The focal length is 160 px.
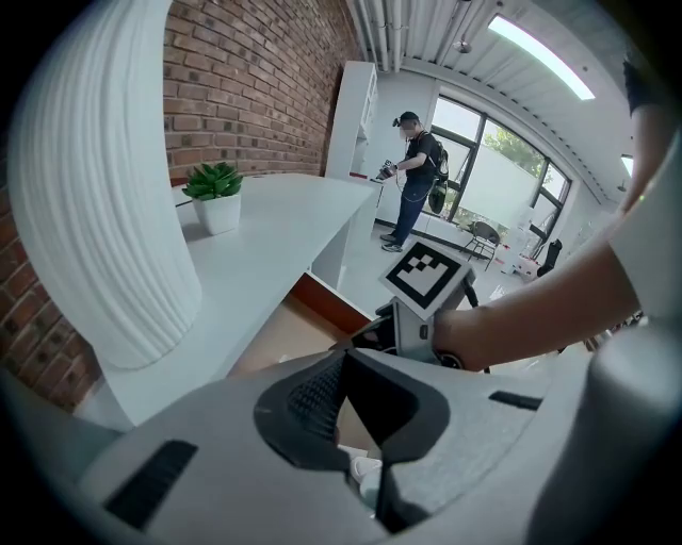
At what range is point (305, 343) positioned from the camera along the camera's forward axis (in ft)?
1.196

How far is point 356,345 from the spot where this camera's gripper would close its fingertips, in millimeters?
67

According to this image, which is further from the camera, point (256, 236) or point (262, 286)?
point (256, 236)

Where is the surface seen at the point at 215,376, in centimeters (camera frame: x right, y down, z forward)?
(-6.8, 5.7, 6.5)

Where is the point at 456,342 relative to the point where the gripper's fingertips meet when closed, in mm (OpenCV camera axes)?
(93, 9, 8)

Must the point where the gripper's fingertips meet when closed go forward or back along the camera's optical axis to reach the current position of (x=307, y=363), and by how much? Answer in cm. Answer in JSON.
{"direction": "back", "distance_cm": 2.5}

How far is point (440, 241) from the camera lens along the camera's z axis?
9.041 ft

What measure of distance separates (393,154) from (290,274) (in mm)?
2942

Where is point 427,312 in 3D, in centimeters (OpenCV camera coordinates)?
(6.8, 3.3, 11.7)

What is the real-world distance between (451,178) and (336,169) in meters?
2.376

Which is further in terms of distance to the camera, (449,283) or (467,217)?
(467,217)

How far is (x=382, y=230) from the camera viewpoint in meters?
2.628

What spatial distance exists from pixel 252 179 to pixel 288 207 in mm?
482

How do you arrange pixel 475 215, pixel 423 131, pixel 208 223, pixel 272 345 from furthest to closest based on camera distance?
pixel 475 215
pixel 423 131
pixel 272 345
pixel 208 223

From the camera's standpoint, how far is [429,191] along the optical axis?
5.360 ft

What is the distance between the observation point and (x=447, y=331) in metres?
0.123

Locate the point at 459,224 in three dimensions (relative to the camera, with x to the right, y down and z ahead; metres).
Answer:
(2.330, -0.937, 2.703)

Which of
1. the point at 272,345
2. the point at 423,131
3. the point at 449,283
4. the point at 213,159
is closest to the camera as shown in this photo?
the point at 449,283

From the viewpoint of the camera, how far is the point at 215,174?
0.135 meters

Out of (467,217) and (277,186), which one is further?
(467,217)

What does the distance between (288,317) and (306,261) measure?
0.262 m

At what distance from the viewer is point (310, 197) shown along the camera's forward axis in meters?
0.426

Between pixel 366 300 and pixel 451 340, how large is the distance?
1.167 m

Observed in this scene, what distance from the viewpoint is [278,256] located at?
0.543 feet

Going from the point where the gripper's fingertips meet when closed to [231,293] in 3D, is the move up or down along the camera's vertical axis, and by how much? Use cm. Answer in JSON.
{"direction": "up", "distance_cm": 3.6}

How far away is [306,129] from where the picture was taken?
979 millimetres

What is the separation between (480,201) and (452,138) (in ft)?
4.222
